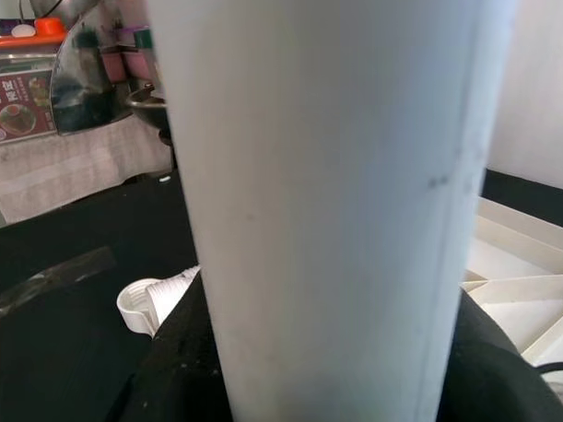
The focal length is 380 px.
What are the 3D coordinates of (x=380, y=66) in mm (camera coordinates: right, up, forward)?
(12, 18, 46)

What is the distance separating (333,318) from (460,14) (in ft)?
0.154

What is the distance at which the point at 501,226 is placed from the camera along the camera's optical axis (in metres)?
0.552

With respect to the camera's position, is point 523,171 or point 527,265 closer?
point 527,265

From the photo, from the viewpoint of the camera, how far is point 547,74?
0.572 meters

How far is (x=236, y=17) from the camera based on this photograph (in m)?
0.047

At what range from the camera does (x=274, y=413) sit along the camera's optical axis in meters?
0.065

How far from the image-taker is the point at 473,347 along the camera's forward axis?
0.066 m

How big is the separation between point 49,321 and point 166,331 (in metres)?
0.507

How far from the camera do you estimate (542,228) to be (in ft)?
1.709

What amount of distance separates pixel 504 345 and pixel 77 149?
1.203 m

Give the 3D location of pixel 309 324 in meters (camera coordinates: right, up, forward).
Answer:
(0.005, -0.019, 0.062)

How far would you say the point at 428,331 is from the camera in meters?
0.065

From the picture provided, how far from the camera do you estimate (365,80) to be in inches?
1.85

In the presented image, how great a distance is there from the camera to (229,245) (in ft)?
0.202

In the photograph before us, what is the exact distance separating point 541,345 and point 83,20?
1.242 metres

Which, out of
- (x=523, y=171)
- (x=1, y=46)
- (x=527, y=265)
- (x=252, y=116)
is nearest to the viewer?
(x=252, y=116)

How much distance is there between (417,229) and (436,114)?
1.7 cm

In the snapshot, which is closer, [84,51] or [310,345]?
[310,345]

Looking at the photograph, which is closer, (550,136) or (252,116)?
(252,116)

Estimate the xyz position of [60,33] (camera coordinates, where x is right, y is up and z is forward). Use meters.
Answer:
(-0.596, 0.479, 0.995)

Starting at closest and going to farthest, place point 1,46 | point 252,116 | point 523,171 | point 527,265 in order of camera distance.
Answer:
point 252,116
point 527,265
point 523,171
point 1,46
